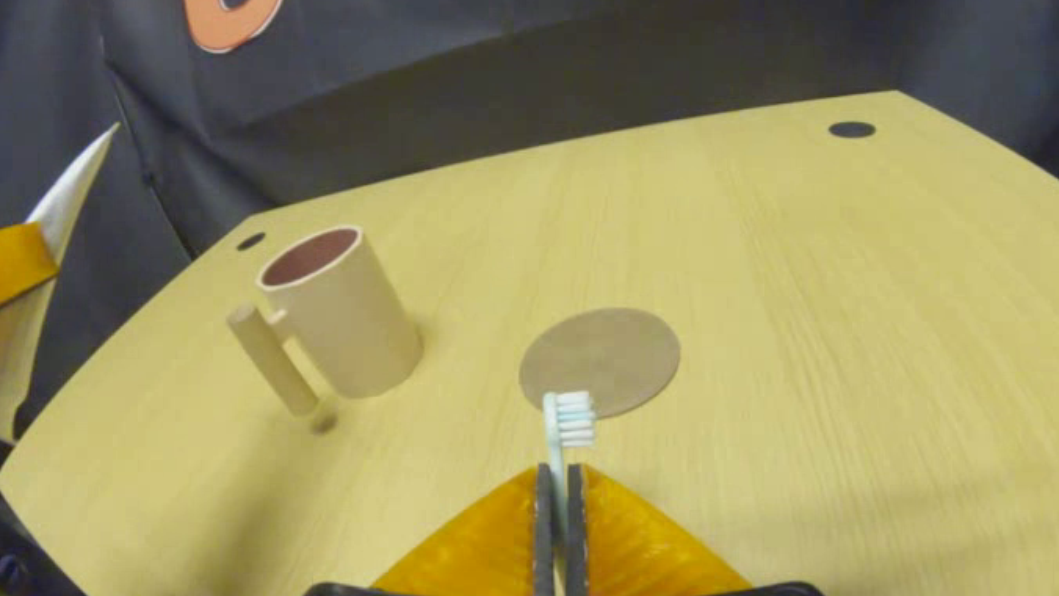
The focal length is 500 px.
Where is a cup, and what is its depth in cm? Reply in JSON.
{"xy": [340, 309], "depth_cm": 26.7}
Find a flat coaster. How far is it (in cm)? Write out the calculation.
Location: (600, 361)
Edges: (520, 363), (679, 363)
Apparent span = 679 - 520 = 159 px
True span ~ 9.5 cm
Depth = focal length * true span / apparent span = 500 * 9.5 / 159 = 29.9 cm
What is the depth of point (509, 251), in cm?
43.6
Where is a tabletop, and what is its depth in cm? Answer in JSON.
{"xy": [815, 297], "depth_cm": 28.2}
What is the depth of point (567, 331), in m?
0.318
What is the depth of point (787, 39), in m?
0.537
